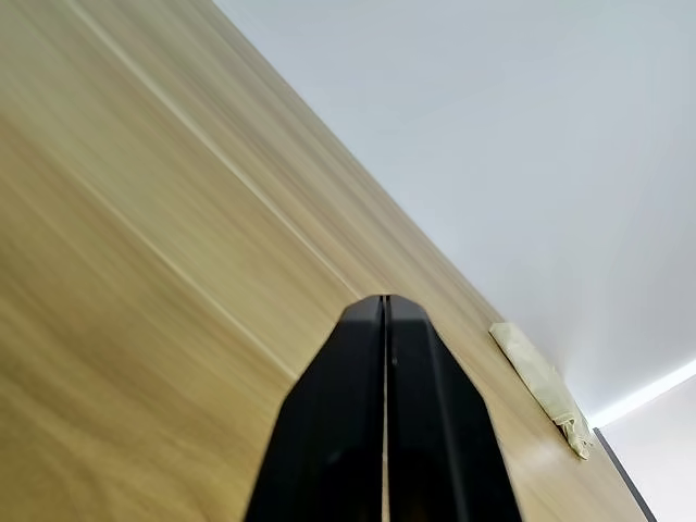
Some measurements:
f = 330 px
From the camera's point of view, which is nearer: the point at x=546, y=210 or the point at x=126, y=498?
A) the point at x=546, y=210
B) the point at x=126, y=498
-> B)
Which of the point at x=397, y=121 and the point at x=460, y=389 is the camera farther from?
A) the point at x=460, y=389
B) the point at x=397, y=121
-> B)
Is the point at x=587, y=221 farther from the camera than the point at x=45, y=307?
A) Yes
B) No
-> A)
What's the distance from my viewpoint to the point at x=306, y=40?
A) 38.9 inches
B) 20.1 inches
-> B)
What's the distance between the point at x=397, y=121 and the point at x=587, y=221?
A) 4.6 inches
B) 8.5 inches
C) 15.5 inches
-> C)
